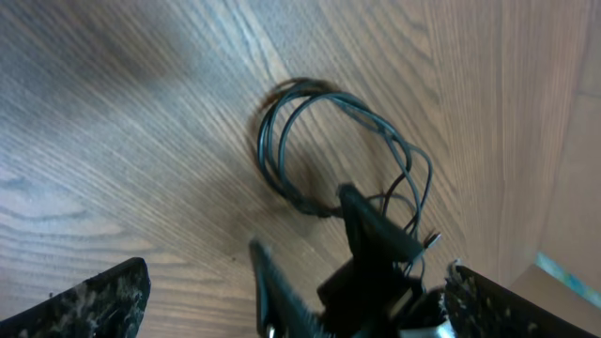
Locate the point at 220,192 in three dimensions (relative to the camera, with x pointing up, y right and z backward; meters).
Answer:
(-0.018, -0.064, -0.239)

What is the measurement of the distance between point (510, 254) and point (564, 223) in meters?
0.142

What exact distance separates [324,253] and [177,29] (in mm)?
271

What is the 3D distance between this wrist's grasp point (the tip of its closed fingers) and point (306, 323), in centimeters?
9.9

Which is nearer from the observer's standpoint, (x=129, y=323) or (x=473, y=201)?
(x=129, y=323)

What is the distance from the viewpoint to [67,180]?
7.11 inches

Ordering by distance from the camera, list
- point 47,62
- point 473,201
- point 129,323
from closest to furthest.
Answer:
point 129,323, point 47,62, point 473,201

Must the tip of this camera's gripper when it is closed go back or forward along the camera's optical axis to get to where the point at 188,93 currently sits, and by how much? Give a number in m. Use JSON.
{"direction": "forward", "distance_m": 0.094}

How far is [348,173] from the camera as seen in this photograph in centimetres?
30.2

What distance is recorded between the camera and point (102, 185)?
0.192m

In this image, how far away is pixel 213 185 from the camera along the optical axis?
0.764ft

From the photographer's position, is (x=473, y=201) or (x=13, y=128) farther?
(x=473, y=201)

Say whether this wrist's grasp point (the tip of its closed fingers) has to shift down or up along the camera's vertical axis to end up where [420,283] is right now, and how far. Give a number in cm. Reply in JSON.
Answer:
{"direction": "down", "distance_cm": 5.3}

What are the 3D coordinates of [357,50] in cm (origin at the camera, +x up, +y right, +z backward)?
(9.2, 4.3, -23.4)

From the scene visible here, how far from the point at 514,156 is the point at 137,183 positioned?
0.525m

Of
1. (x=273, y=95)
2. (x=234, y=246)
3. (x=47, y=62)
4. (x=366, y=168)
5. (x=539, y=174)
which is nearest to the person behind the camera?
(x=47, y=62)

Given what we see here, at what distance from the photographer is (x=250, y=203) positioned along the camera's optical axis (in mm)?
260

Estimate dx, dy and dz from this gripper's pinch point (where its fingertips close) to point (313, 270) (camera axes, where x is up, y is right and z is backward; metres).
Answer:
(-0.086, 0.015, -0.265)

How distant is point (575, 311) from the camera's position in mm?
873

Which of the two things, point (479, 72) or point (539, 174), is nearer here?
point (479, 72)

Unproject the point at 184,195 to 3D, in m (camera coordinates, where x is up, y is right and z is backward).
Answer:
(-0.019, -0.086, -0.225)

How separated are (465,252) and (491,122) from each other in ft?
1.018

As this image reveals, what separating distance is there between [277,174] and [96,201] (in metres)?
0.129

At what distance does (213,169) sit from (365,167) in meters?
0.155

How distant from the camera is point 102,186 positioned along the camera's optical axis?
0.632ft

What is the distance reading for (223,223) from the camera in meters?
0.257

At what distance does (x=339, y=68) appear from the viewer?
0.767ft
